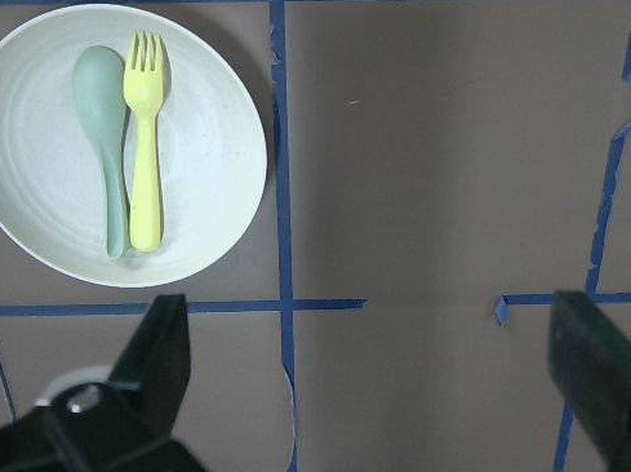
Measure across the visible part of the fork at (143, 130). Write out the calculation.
Real span: about 15.5 cm
Edge pixels: (143, 32), (143, 250)
Span in the image = 250 - 32 = 218 px
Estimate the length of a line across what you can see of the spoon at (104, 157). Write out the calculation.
Real span: about 14.9 cm
Edge pixels: (95, 46), (114, 258)
Span in the image = sqrt((114 - 95)^2 + (258 - 46)^2) = 213 px
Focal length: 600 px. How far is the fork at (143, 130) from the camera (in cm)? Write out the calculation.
Distance from the camera = focal length * real span / span in the image = 600 * 15.5 / 218 = 42.7 cm
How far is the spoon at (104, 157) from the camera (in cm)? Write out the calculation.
Distance from the camera = focal length * real span / span in the image = 600 * 14.9 / 213 = 42.0 cm
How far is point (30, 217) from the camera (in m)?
0.427
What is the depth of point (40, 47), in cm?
38.5
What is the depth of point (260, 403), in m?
0.510
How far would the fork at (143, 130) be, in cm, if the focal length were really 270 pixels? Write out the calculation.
Distance from the camera = focal length * real span / span in the image = 270 * 15.5 / 218 = 19.2 cm
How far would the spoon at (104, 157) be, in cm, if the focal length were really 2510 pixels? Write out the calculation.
Distance from the camera = focal length * real span / span in the image = 2510 * 14.9 / 213 = 175.6 cm
